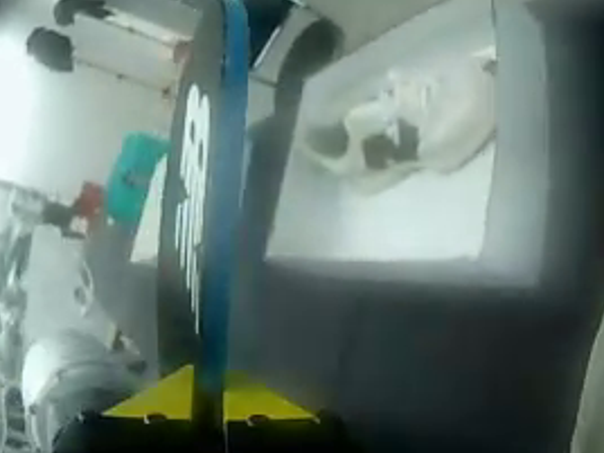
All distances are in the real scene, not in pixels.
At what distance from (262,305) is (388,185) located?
0.350 metres

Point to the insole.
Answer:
(201,165)

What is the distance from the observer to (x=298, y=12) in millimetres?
1470

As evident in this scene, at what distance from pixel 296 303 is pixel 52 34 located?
415.8cm

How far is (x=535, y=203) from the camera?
40.7cm

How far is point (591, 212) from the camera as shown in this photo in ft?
1.233

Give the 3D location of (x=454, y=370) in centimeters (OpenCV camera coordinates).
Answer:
(16.2, 14.9, 46.4)

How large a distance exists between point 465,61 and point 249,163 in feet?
2.313

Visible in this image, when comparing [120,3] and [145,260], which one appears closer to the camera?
[145,260]

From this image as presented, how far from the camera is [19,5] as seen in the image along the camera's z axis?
367.8cm

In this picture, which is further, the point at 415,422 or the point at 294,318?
the point at 294,318

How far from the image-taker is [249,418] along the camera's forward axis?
94 mm

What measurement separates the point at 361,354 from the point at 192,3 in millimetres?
4592

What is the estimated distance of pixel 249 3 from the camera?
1447 mm

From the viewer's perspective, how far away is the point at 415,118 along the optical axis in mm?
520

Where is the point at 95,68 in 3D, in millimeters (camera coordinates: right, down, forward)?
(-1913, -1488, 4002)

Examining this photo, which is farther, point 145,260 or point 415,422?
point 145,260

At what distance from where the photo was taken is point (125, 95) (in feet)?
13.554
